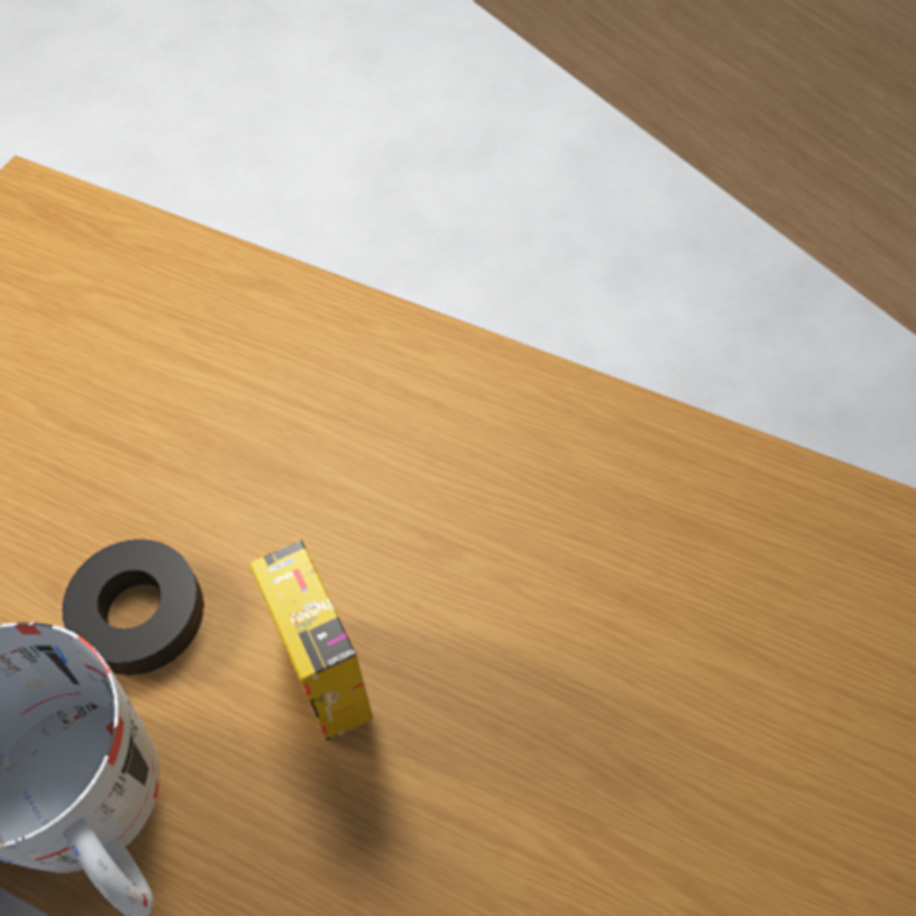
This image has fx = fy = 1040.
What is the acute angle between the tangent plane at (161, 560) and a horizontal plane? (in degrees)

Roughly 0 degrees

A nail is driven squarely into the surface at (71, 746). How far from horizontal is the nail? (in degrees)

Roughly 90 degrees

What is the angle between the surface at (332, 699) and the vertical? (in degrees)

Roughly 0 degrees

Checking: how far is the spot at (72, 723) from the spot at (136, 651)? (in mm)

Roughly 46 millimetres

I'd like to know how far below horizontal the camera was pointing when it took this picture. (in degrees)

Roughly 59 degrees

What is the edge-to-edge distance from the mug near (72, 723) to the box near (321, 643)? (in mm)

Roughly 68 millimetres

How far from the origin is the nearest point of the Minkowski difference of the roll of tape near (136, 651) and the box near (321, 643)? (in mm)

Roughly 42 millimetres

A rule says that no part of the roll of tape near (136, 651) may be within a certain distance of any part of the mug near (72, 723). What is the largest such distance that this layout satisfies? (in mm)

Roughly 15 millimetres

